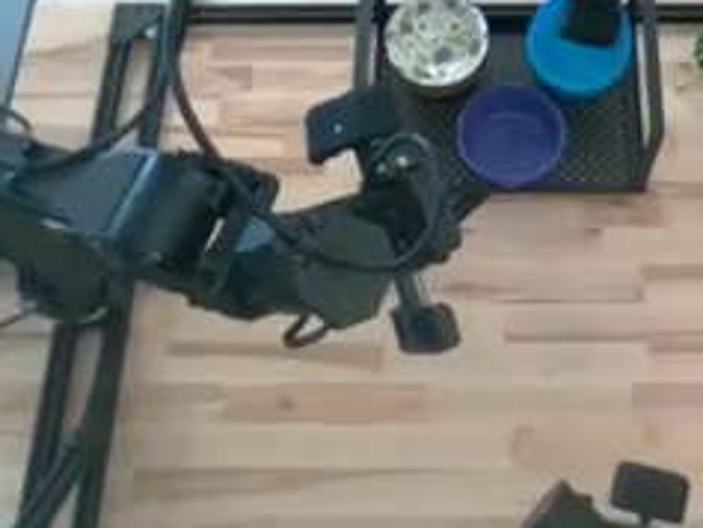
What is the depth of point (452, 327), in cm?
62.4
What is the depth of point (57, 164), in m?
0.572
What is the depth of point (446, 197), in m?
0.582
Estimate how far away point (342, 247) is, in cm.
51.0
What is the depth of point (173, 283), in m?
0.523
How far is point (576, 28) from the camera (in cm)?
98.5
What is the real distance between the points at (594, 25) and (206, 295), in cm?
57.4
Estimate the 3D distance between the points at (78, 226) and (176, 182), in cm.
6.1
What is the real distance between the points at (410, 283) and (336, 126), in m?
0.118
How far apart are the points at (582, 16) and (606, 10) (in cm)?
2.6
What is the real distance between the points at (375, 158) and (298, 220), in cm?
14.5
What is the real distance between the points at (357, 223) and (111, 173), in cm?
15.5
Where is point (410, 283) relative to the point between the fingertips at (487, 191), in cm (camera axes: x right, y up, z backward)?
-5.2, -6.0, 5.4
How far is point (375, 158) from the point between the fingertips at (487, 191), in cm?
9.7
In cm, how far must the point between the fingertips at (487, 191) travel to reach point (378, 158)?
9.8
